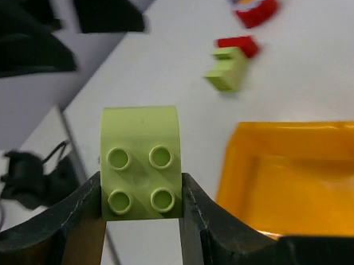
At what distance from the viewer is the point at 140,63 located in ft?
2.171

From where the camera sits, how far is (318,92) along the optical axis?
15.73 inches

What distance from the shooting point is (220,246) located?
6.2 centimetres

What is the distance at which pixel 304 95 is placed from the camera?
1.345 feet

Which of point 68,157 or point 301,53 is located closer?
point 301,53

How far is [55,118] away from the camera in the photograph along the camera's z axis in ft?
2.555

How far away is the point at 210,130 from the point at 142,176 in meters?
0.362

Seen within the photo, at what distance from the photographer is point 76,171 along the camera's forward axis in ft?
2.050

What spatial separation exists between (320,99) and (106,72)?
1.616 feet

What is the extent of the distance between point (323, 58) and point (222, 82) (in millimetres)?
133

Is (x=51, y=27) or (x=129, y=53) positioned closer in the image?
(x=51, y=27)

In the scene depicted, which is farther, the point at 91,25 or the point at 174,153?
the point at 91,25

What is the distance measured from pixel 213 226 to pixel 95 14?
0.234m

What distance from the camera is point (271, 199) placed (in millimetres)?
376

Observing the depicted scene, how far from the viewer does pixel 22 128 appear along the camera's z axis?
808 millimetres

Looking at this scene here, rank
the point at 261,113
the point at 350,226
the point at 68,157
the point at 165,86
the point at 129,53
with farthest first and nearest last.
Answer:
the point at 129,53
the point at 68,157
the point at 165,86
the point at 261,113
the point at 350,226

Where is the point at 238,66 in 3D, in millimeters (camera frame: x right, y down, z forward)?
(88, -97, 467)

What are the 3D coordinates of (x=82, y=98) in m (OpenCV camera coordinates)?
(-0.232, -0.084, 0.755)

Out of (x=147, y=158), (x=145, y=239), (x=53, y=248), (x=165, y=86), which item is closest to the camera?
(x=53, y=248)

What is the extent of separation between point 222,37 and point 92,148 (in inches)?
13.32

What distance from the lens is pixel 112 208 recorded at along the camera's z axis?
0.117 m

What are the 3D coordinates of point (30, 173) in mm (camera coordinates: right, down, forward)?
(-251, 71, 516)

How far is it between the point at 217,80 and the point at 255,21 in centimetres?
11.8
